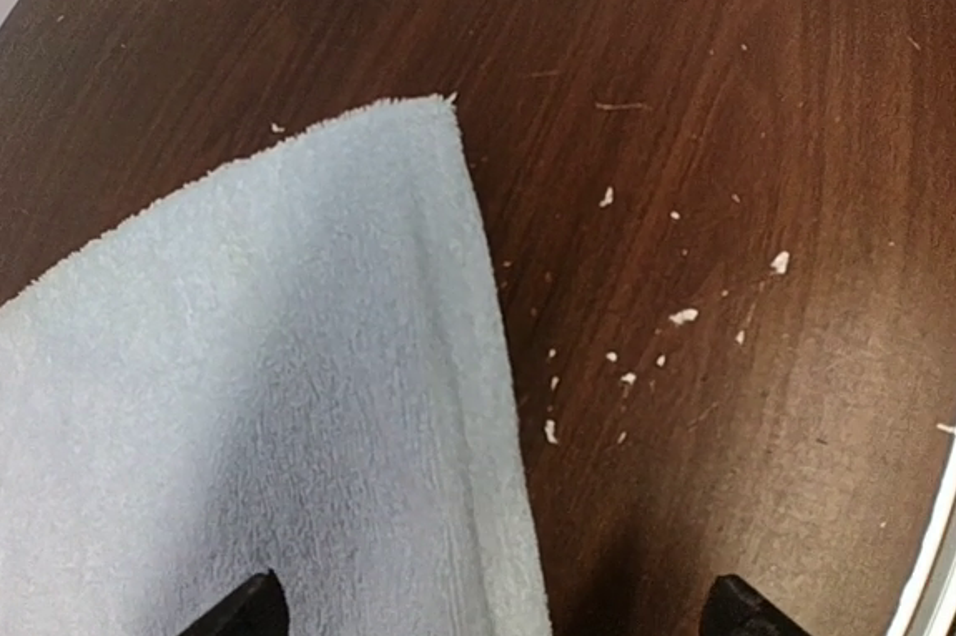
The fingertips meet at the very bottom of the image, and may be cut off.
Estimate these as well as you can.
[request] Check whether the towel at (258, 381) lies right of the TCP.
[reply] no
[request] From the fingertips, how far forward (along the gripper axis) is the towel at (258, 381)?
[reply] 73 millimetres
